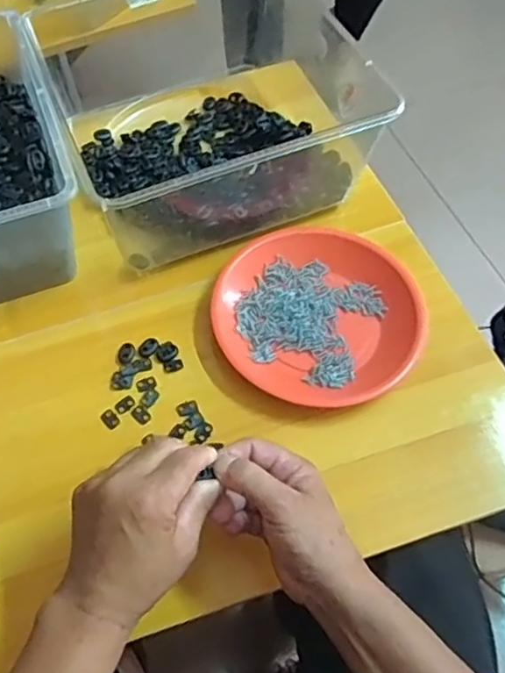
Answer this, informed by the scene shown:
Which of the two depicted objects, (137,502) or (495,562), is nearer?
(137,502)

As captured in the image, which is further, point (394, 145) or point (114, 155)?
point (394, 145)

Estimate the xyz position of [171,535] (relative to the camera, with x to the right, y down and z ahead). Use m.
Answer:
(-0.055, 0.130, 0.402)

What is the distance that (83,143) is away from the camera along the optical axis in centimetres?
71.7

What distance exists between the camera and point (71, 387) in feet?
1.868

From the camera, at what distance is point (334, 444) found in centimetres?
56.7

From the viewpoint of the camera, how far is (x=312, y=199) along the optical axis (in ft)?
2.183

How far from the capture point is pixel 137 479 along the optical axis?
391mm

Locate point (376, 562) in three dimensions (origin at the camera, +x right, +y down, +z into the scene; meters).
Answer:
(0.095, 0.180, 0.514)

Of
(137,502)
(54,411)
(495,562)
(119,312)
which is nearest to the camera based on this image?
(137,502)

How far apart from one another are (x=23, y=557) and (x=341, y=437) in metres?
0.293

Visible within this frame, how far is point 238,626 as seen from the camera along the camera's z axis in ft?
3.105

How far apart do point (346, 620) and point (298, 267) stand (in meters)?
0.351

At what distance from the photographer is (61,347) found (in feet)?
1.936

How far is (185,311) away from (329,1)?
877 millimetres

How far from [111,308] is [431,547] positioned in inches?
14.68

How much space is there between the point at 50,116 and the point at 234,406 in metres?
0.323

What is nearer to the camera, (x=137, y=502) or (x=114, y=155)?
(x=137, y=502)

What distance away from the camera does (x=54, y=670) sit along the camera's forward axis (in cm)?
35.6

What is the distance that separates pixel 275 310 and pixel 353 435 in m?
0.141

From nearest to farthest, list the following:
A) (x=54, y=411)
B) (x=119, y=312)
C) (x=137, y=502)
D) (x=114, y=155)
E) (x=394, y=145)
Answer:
1. (x=137, y=502)
2. (x=54, y=411)
3. (x=119, y=312)
4. (x=114, y=155)
5. (x=394, y=145)

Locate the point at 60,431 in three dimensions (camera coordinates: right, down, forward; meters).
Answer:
(-0.178, 0.087, 0.550)

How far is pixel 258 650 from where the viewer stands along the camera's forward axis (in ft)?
3.068
